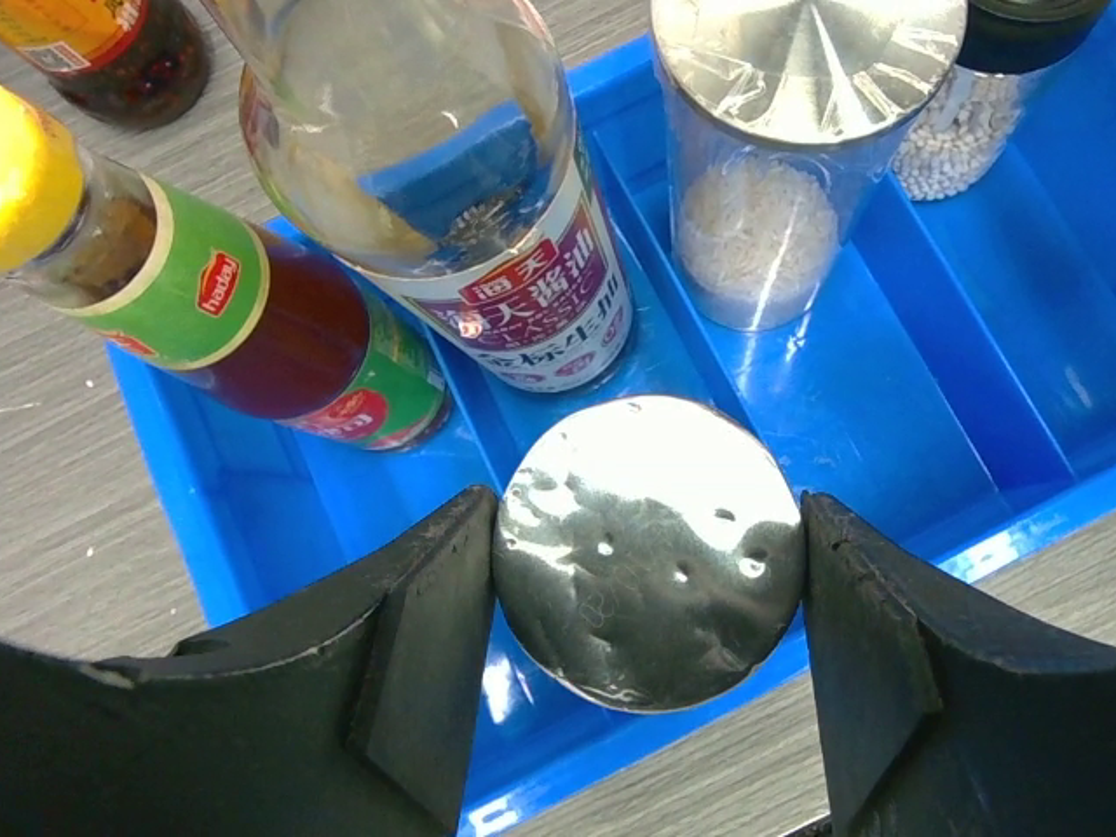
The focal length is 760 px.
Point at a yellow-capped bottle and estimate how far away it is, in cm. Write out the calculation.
Location: (234, 306)
Edges: (132, 353), (204, 202)
Span in pixels = sqrt((204 - 132)^2 + (353 - 202)^2) = 167 px
Actual span ≈ 3.8 cm
Depth = focal length * actual span / span in pixels = 760 * 3.8 / 167 = 17.3 cm
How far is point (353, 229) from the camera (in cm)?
14.0
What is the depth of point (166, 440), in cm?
23.2
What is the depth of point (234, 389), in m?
0.200
